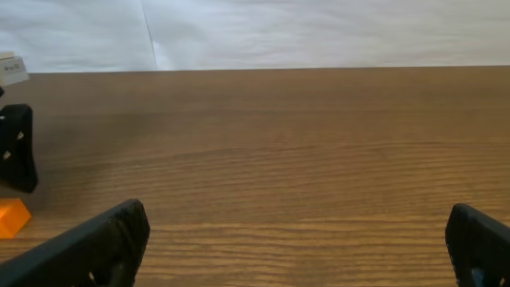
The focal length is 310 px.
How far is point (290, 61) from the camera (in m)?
0.623
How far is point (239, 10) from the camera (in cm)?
56.4
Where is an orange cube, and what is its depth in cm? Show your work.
Pixel: (9, 217)
Edge pixels: (11, 198), (11, 237)
Size in the image = 237 - 198 = 39 px
Real size ~ 3.7 cm
Distance from the camera = focal length * real size / size in the image = 310 * 3.7 / 39 = 29.4 cm
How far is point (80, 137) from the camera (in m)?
0.431
